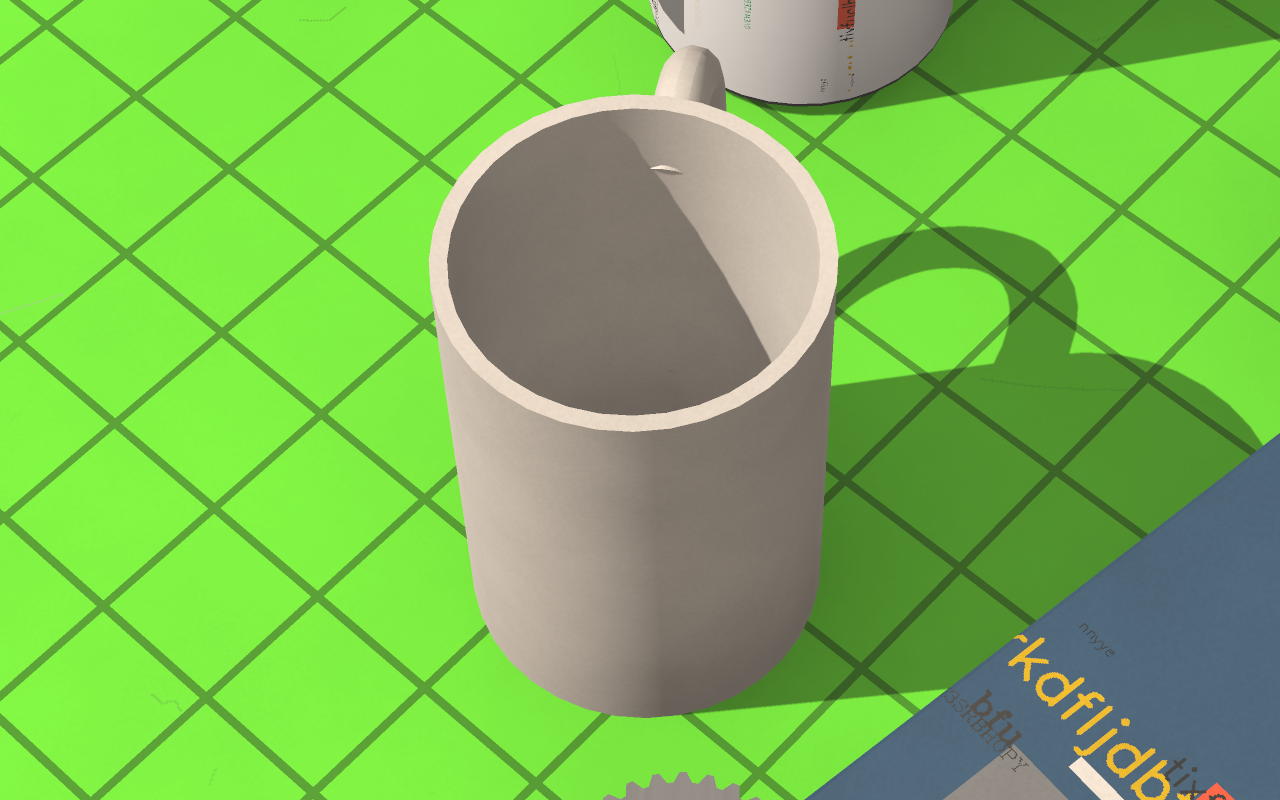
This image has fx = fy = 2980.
What's the camera's distance to point (x=1171, y=580)? Report lengths in inches. Leave out the unit. -> 18.4
What distance is point (x=584, y=401) from the camera at? Report lengths in inches. Leave out the unit. -> 22.8
Looking at this photo, what's the depth of the mug seen at (x=640, y=318)? Report lengths in inches. Leave out the unit. -> 22.0
